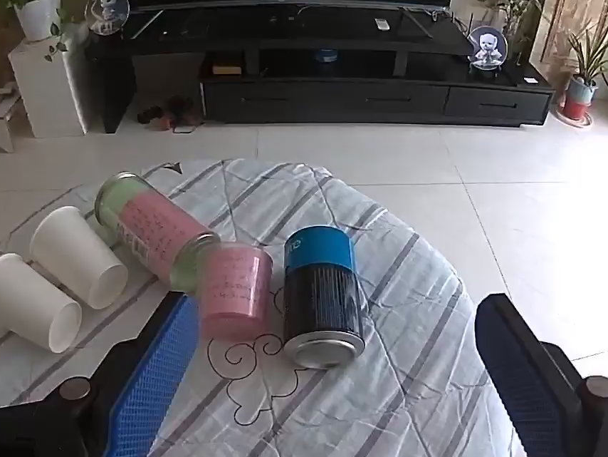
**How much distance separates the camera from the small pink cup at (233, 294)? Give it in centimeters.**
roughly 33.9 cm

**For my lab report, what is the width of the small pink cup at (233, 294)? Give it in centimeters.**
roughly 5.9 cm

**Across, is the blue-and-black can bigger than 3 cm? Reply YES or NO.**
YES

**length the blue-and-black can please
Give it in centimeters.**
roughly 12.2 cm

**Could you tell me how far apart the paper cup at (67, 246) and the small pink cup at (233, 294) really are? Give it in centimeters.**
roughly 16.9 cm

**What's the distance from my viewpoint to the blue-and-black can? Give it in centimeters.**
roughly 34.5 cm

